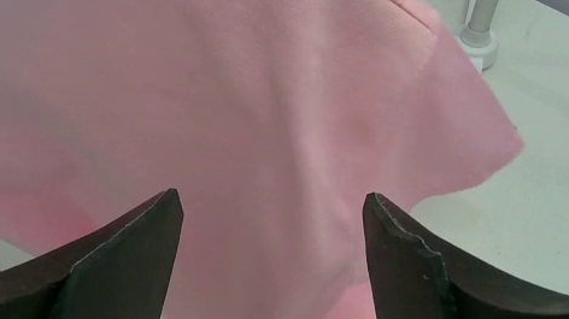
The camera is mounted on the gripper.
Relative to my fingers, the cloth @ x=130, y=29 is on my left.
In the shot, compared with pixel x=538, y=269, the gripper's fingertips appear higher.
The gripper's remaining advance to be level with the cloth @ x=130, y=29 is 71 mm.
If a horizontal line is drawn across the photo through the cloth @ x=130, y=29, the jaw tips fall below it.
